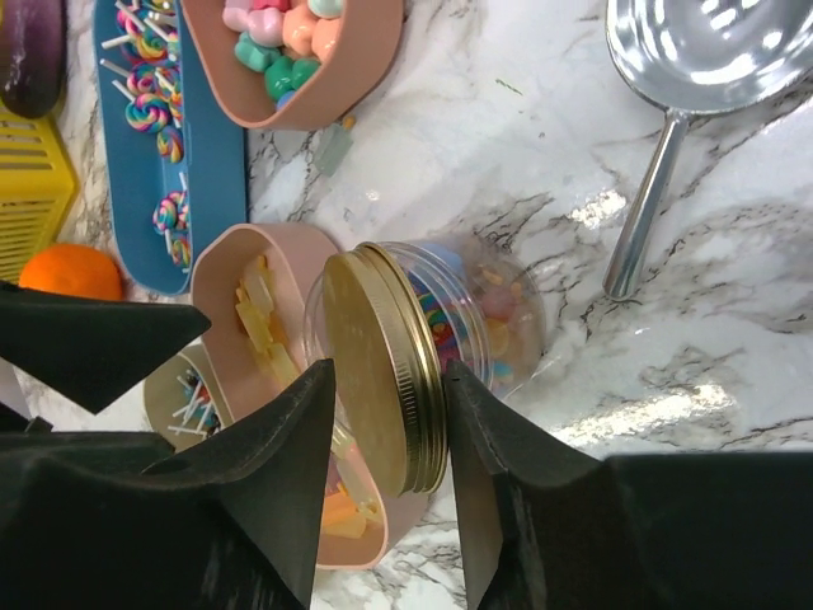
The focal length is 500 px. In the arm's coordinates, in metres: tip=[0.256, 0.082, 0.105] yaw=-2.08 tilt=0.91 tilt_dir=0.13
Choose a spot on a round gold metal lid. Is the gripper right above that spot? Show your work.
Round gold metal lid: pixel (379, 337)
Going straight down, the gripper lands at: (389, 373)
Gap right in the image ~ 0.005 m
Gap up in the image ~ 0.014 m
Image right, in the arm's axes = (cos(yaw), sin(yaw)) = (cos(-2.08), sin(-2.08)) = (-0.487, -0.873)
Image up, in the arm's axes = (-sin(yaw), cos(yaw)) = (0.873, -0.487)
Move = gap right * image right + gap up * image up = 0.005 * (-0.487, -0.873) + 0.014 * (0.873, -0.487) = (0.010, -0.011) m
New position = tip + move = (0.256, 0.082) + (0.010, -0.011) = (0.266, 0.071) m
Length of the move = sqrt(0.010**2 + (-0.011)**2) = 0.015 m
Lined up (within 0.02 m)? 0.015 < 0.02, so yes
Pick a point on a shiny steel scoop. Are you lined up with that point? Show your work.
Shiny steel scoop: pixel (705, 57)
Going straight down, the gripper lands at: (389, 373)
Gap right in the image ~ 0.067 m
Gap up in the image ~ 0.091 m
Image right, in the arm's axes = (cos(yaw), sin(yaw)) = (cos(-2.08), sin(-2.08)) = (-0.487, -0.873)
Image up, in the arm's axes = (-sin(yaw), cos(yaw)) = (0.873, -0.487)
Move = gap right * image right + gap up * image up = 0.067 * (-0.487, -0.873) + 0.091 * (0.873, -0.487) = (0.047, -0.103) m
New position = tip + move = (0.256, 0.082) + (0.047, -0.103) = (0.303, -0.021) m
Length of the move = sqrt(0.047**2 + (-0.103)**2) = 0.113 m
Lined up (within 0.02 m)? 0.113 >= 0.02, so no
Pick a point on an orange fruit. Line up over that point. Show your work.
Orange fruit: pixel (76, 273)
Going straight down, the gripper lands at: (389, 373)
Gap right in the image ~ -0.371 m
Gap up in the image ~ 0.004 m
Image right, in the arm's axes = (cos(yaw), sin(yaw)) = (cos(-2.08), sin(-2.08)) = (-0.487, -0.873)
Image up, in the arm's axes = (-sin(yaw), cos(yaw)) = (0.873, -0.487)
Move = gap right * image right + gap up * image up = -0.371 * (-0.487, -0.873) + 0.004 * (0.873, -0.487) = (0.184, 0.322) m
New position = tip + move = (0.256, 0.082) + (0.184, 0.322) = (0.440, 0.404) m
Length of the move = sqrt(0.184**2 + 0.322**2) = 0.371 m
Lined up already (within 0.02 m)? 0.371 >= 0.02, so no
